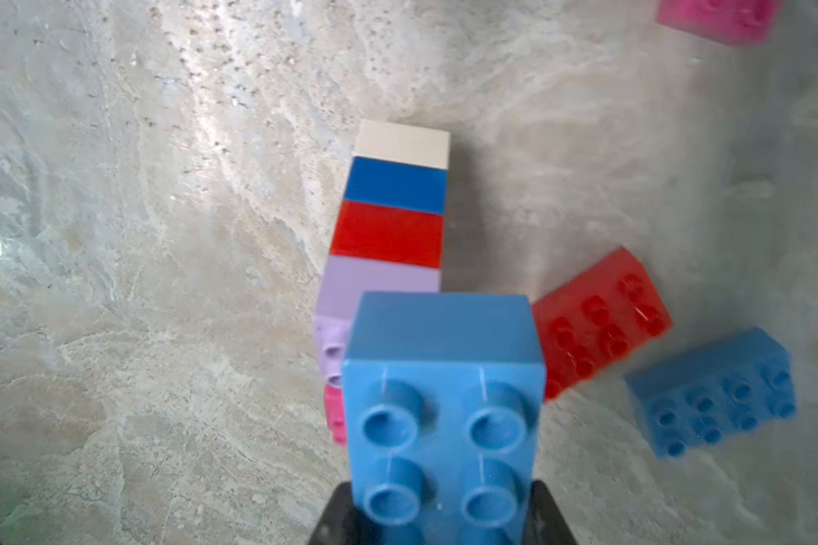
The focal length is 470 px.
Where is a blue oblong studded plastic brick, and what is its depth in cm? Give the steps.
Location: (445, 364)
Edges: (350, 461), (532, 465)
Span in pixels = √((532 − 350)² + (465 − 461)²) = 182 px
True span ≈ 3.1 cm
Distance from the camera = focal length × true span / span in pixels = 470 × 3.1 / 182 = 8.0 cm
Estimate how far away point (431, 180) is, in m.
0.150
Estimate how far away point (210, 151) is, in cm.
18.5
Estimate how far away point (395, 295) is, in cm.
9.0
